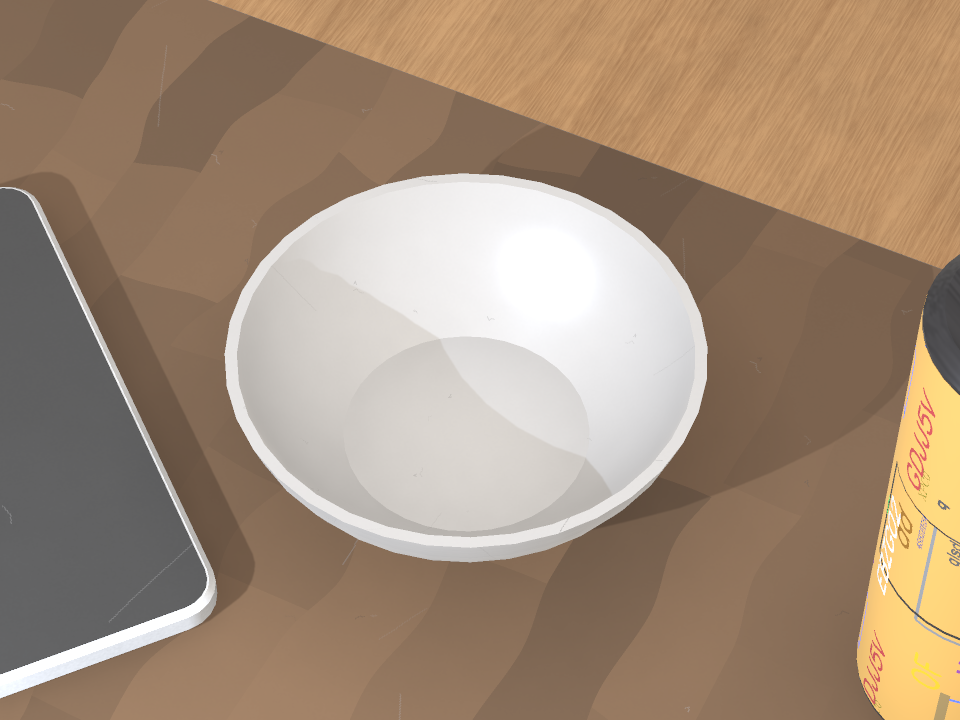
camera range to the bowl @ (466, 365)	72.3 centimeters.
camera range to the spot at (455, 609)	67.9 centimeters.
camera range to the spot at (462, 85)	200.0 centimeters.
camera range to the spot at (690, 29)	203.7 centimeters.
camera range to the spot at (714, 310)	74.0 centimeters.
camera range to the spot at (367, 512)	68.7 centimeters.
